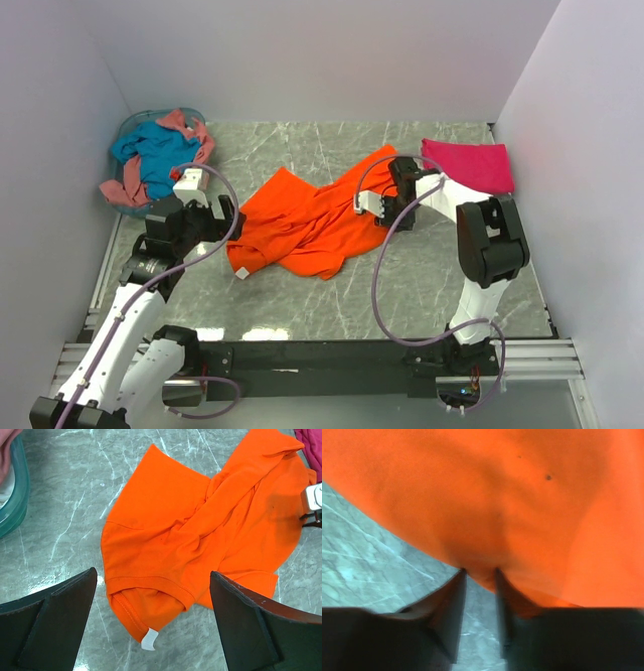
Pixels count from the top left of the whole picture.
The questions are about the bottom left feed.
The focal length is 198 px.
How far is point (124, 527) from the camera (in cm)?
33.3
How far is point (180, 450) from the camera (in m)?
0.42
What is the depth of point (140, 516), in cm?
35.1
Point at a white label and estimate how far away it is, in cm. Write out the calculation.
Position in the image: (149, 639)
Edges: (146, 649), (151, 628)
Size in the image = √((151 - 146)² + (649 - 628)²) = 22 px
Physical size ≈ 2.9 cm
Distance = focal length · physical size / size in the image = 198 · 2.9 / 22 = 26.1 cm
